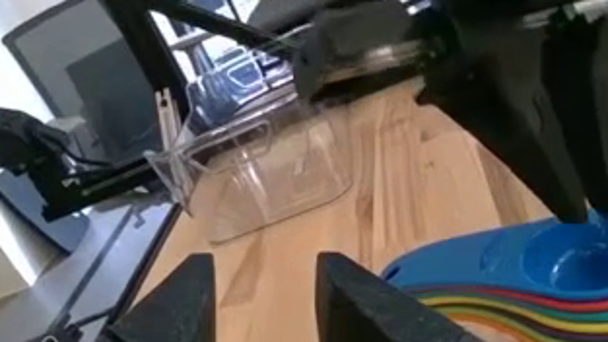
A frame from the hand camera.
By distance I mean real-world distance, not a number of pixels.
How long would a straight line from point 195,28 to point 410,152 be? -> 34.0 cm
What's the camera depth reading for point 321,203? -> 57.1 cm
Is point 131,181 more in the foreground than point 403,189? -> no
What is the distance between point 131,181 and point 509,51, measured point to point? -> 72.8 cm
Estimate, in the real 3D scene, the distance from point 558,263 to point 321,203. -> 30.7 cm
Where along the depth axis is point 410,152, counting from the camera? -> 58.3 cm
